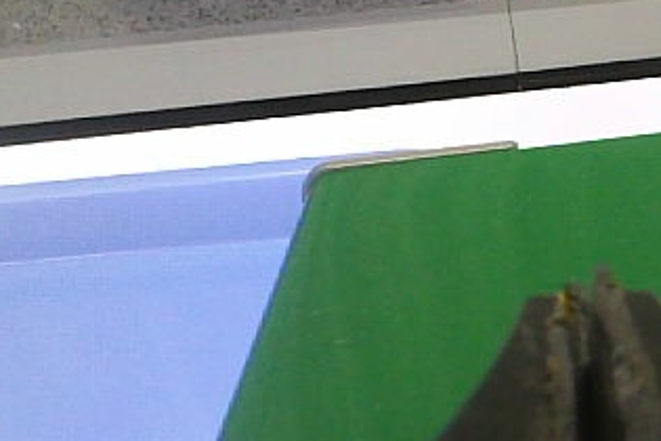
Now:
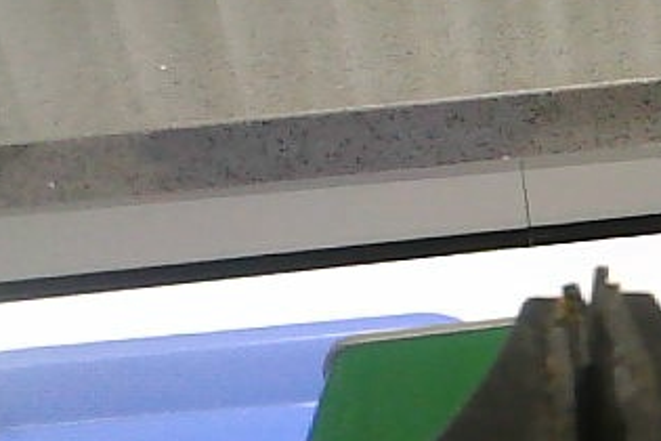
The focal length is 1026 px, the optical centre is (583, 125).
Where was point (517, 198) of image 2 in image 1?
[505, 41]
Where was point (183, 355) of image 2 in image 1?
[158, 192]
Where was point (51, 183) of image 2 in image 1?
[15, 24]
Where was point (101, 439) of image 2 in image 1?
[78, 276]
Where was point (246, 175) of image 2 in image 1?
[220, 15]
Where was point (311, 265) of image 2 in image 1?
[292, 112]
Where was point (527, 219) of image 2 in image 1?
[516, 64]
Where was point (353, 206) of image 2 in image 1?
[333, 50]
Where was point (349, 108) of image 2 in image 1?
out of view
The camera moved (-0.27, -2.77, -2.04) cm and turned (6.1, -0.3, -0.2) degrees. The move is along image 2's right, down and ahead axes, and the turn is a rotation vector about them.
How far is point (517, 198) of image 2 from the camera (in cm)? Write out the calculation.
Same point in image 1: (505, 41)
Lens distortion: small
Without the rotation = (505, 41) rotated by (-6.1, 0.3, 0.2) degrees = (511, 150)
Disparity in y = 150 − 198 = -48 px
Pixels from centre = 150 − 125 = 25 px
Depth = (focal length × move down − pixels from centre × move ahead) / disparity = (1026 × (-2.77) − 25 × (-2.04)) / (-48) = (-2842.02 − (-51)) / (-48) = -2791.02 / (-48) = 58.1 cm
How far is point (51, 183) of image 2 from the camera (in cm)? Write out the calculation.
Same point in image 1: (15, 24)
Lens distortion: too large to triangulate
Depth by eye ≈ 56.6 cm
